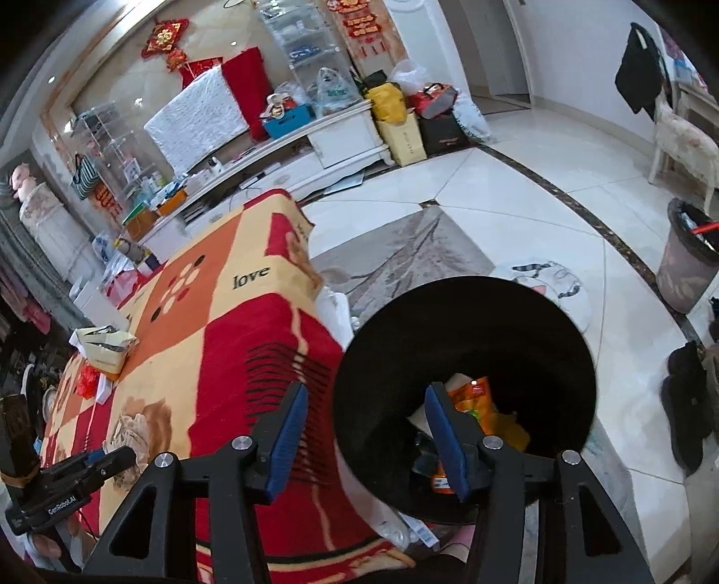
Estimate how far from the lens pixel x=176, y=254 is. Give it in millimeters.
581 millimeters, roughly.
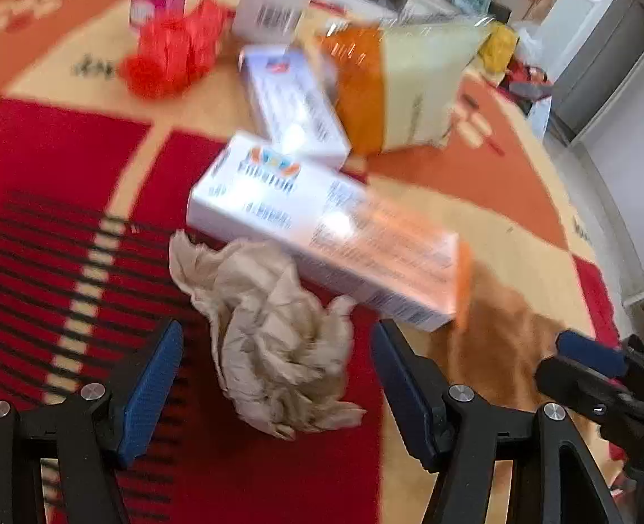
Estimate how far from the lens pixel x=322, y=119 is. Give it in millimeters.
200 millimeters, roughly.
